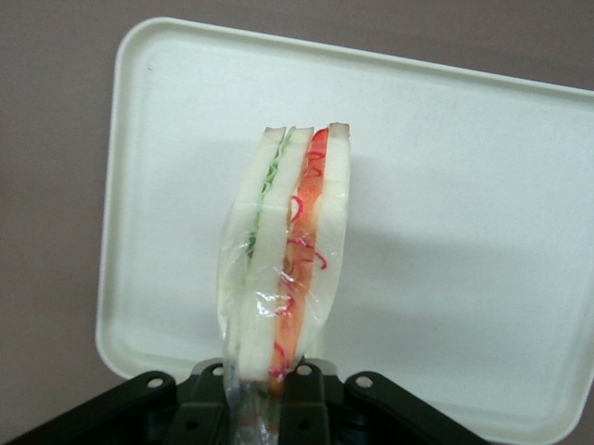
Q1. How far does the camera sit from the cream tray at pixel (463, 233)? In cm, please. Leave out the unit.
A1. 26.7

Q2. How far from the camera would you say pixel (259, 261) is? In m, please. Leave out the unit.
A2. 0.134

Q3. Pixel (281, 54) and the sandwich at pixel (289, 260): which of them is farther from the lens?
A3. pixel (281, 54)

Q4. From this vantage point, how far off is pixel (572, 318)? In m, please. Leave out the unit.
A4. 0.276

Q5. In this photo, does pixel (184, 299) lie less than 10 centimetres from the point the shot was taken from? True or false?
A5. False.

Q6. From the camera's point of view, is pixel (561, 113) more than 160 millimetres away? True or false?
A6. True.

